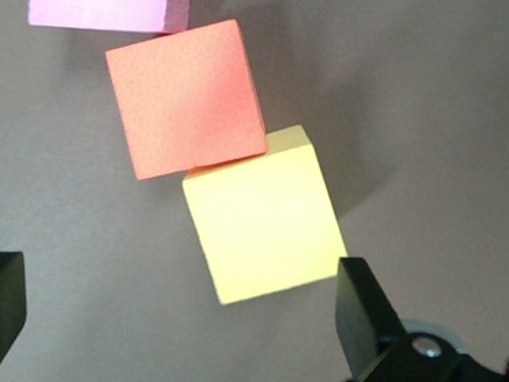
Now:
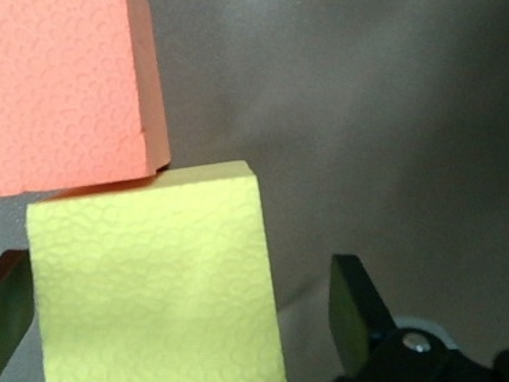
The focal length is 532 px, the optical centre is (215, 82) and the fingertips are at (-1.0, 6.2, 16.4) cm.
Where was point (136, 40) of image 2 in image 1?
[250, 70]
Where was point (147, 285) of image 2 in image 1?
[264, 213]
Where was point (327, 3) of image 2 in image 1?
[364, 11]
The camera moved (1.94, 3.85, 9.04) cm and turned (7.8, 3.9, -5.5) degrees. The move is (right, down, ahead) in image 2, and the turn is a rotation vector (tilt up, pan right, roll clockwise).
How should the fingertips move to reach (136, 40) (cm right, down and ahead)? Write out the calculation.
Match in image 1: (250, 70)
Lens distortion: small
With the camera's turn undone = (250, 70) rotated by (-7.8, -3.9, 5.5) degrees = (211, 144)
Shift in y = 144 - 40 = 104 px
Pixels from centre = 144 - 82 = 62 px
Depth = (focal length × move down - pixels from centre × move ahead) / shift = (532 × 3.85 - 62 × 9.04) / 104 = (2048.2 - 560.48) / 104 = 1487.72 / 104 = 14.3 cm
Right of the camera = (x - centre x) × depth / focal length = (136 - 215) × 14.3 / 532 = -2.1 cm
Down from the camera = (y - centre y) × depth / focal length = (40 - 82) × 14.3 / 532 = -1.1 cm
Offset = (right, down, depth) - fingertips = (-2.1, -1.1, 14.3) - (-1.0, 6.2, 16.4) = (-1.1, -7.3, -2.1) cm
Between the fingers? no
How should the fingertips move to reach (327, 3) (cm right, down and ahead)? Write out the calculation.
Match in image 1: (364, 11)
Lens distortion: small
With the camera's turn undone = (364, 11) rotated by (-7.8, -3.9, 5.5) degrees = (327, 97)
Shift in y = 97 - 3 = 94 px
Pixels from centre = 97 - 82 = 15 px
Depth = (focal length × move down - pixels from centre × move ahead) / shift = (532 × 3.85 - 15 × 9.04) / 94 = (2048.2 - 135.6) / 94 = 1912.6 / 94 = 20.3 cm
Right of the camera = (x - centre x) × depth / focal length = (327 - 215) × 20.3 / 532 = 4.3 cm
Down from the camera = (y - centre y) × depth / focal length = (3 - 82) × 20.3 / 532 = -3.0 cm
Offset = (right, down, depth) - fingertips = (4.3, -3.0, 20.3) - (-1.0, 6.2, 16.4) = (5.3, -9.2, 3.9) cm
Between the fingers? no
